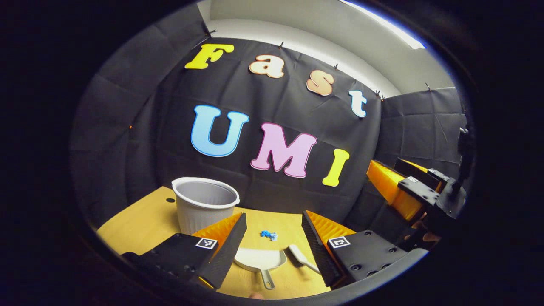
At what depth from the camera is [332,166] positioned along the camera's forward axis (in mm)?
801

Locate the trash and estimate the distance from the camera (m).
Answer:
(269, 235), 0.540 m

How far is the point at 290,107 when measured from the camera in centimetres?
71.0

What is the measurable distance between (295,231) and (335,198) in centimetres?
39.4

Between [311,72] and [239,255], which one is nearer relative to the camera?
[239,255]

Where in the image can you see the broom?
[301, 257]

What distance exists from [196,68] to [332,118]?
0.94m

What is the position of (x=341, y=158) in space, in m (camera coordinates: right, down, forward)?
(0.462, 0.019, 0.808)

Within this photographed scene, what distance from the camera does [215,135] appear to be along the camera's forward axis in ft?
2.13

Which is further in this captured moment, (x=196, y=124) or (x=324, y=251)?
(x=196, y=124)

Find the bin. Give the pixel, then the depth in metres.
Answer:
(205,208), 0.310 metres

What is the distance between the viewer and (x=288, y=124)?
2.365 ft

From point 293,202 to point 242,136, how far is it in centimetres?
53.3

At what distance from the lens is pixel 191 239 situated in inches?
2.50

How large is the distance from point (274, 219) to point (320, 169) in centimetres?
44.0

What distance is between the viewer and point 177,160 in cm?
62.8

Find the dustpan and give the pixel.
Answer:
[260,260]

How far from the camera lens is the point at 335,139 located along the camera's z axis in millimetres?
798

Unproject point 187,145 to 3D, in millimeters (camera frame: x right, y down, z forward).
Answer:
(-453, -62, 630)

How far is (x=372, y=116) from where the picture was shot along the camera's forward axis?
816 mm

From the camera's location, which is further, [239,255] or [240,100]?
[240,100]
